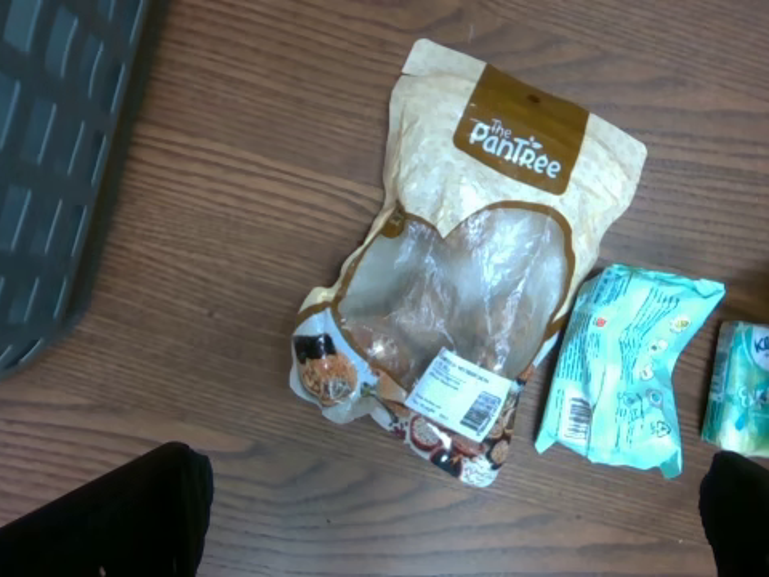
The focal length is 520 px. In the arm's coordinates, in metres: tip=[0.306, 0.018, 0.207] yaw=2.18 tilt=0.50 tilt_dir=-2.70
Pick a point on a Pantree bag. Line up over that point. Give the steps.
Pantree bag: pixel (475, 273)
Where the gripper would land: (417, 366)
Offset right in the image ≈ 0.031 m
Offset up in the image ≈ 0.049 m
Image right, in the arm's axes = (cos(yaw), sin(yaw)) = (cos(2.18), sin(2.18)) = (-0.572, 0.820)
Image up, in the arm's axes = (-sin(yaw), cos(yaw)) = (-0.820, -0.572)
Move = offset right × image right + offset up × image up = 0.031 × (-0.572, 0.820) + 0.049 × (-0.820, -0.572) = (-0.058, -0.003) m
New position = tip + move = (0.306, 0.018) + (-0.058, -0.003) = (0.248, 0.015) m
Length of the move = √((-0.058)² + (-0.003)²) = 0.058 m
Lined up before moving (within 0.02 m)? 0.058 ≥ 0.02, so no
